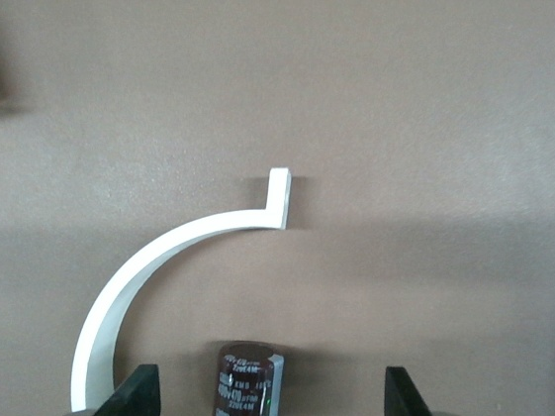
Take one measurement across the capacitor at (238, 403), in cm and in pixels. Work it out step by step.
Real size ≈ 2.8 cm
Edges: (215, 401), (278, 407)
Apparent size = sqrt((278 - 215)^2 + (407 - 401)^2) = 63 px
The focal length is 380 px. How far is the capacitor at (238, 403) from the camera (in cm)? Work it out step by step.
Distance from the camera = focal length * real size / apparent size = 380 * 2.8 / 63 = 16.9 cm
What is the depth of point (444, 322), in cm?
18.7
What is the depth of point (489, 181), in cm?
18.1
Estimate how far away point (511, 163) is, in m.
0.181
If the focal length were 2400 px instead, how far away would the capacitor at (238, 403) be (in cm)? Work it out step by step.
Distance from the camera = focal length * real size / apparent size = 2400 * 2.8 / 63 = 106.7 cm
